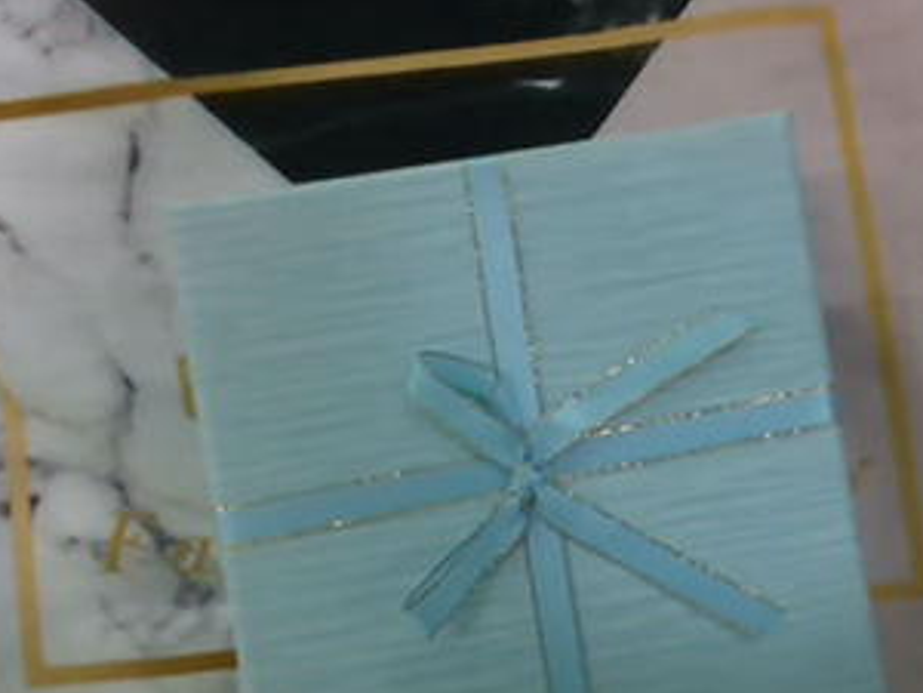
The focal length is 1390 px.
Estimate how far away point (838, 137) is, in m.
0.408
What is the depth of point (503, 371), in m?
0.342
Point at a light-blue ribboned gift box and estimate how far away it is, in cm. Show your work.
Position in the image: (509, 337)
Endpoints: (220, 521), (836, 419)
Apparent size = √((836 - 220)² + (521 - 419)²) = 624 px
Physical size ≈ 15.4 cm
Depth = focal length × physical size / apparent size = 1390 × 15.4 / 624 = 34.3 cm
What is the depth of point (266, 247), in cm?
33.9
